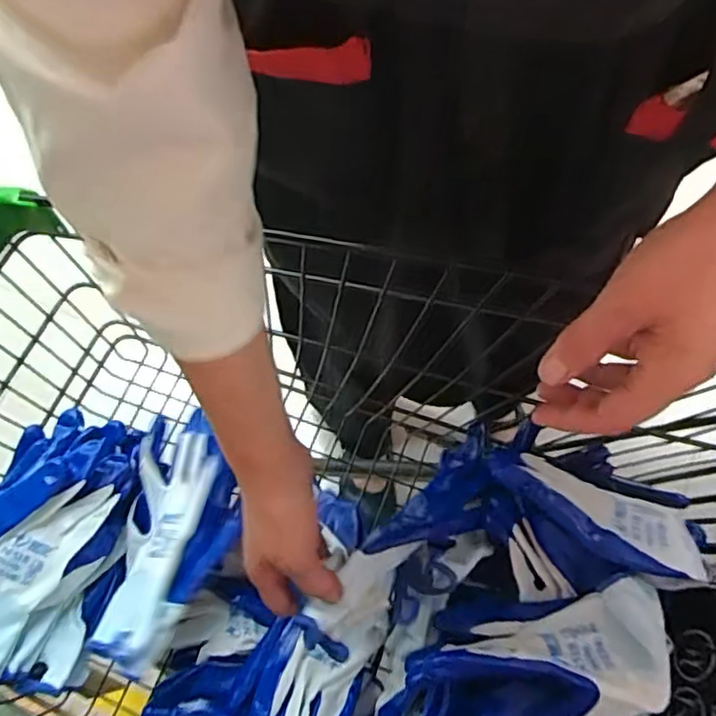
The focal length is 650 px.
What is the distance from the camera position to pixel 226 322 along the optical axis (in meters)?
0.35

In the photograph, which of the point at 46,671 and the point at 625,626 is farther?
the point at 46,671

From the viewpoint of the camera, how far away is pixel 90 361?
2.229 feet

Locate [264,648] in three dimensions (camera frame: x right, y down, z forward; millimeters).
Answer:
(-86, 265, 592)

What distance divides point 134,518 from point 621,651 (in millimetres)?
423

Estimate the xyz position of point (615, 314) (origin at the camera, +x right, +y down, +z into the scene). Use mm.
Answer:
(114, -19, 288)

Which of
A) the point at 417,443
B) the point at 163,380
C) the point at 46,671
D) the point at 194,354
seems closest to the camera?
the point at 194,354

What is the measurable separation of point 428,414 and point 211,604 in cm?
27.2

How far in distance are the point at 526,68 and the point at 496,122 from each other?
0.137ft

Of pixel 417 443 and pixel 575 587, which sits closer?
pixel 575 587

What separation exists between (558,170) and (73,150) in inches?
11.72

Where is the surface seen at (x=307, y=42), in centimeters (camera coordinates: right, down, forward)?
(-2.6, -16.4, 33.7)

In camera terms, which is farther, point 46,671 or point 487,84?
point 46,671

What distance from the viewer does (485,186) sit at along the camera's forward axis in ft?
1.44

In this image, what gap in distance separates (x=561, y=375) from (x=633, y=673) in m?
0.24

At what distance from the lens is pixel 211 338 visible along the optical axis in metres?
0.35

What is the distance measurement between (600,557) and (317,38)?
0.41 meters

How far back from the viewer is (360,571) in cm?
45.9

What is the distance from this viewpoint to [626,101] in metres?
0.38

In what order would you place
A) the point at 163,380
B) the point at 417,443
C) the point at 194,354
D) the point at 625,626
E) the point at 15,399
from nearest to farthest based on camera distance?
the point at 194,354, the point at 625,626, the point at 15,399, the point at 163,380, the point at 417,443

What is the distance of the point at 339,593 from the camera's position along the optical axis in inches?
17.50

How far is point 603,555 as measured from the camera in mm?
490

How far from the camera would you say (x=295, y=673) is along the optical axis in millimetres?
569
